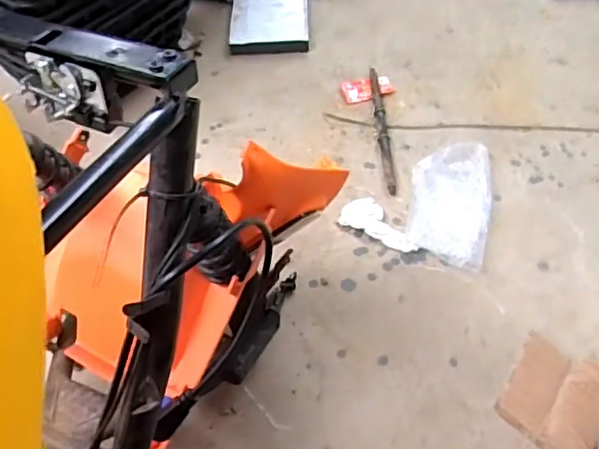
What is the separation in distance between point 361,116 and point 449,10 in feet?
1.187

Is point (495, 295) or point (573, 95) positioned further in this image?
point (573, 95)

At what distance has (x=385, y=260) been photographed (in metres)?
0.846

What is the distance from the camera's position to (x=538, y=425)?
54.5 cm

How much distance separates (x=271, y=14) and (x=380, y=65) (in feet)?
0.867

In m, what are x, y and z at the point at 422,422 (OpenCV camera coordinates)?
(0.148, 0.238, 0.703)

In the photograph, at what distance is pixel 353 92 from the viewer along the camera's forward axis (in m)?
1.063

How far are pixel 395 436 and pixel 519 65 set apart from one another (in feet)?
2.505

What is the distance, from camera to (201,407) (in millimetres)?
715

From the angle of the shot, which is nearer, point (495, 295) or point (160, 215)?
point (160, 215)

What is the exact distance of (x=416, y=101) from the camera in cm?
107.1

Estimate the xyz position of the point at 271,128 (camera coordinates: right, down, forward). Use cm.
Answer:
(-5.1, -17.0, 102.7)

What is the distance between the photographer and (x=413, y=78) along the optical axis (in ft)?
3.579

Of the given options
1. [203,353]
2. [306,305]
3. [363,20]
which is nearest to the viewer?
[203,353]

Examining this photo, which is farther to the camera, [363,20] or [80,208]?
[363,20]

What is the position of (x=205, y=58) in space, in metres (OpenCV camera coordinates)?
(-0.185, -0.327, 1.135)

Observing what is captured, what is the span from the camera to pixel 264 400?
0.717 m

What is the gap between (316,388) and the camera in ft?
2.397

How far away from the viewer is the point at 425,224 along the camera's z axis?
0.878m

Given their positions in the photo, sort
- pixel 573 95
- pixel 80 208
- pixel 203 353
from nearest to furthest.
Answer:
pixel 80 208, pixel 203 353, pixel 573 95

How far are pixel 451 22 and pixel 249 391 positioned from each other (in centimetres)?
84.5

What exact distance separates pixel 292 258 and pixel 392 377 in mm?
219

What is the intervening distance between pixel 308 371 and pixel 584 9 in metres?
0.961
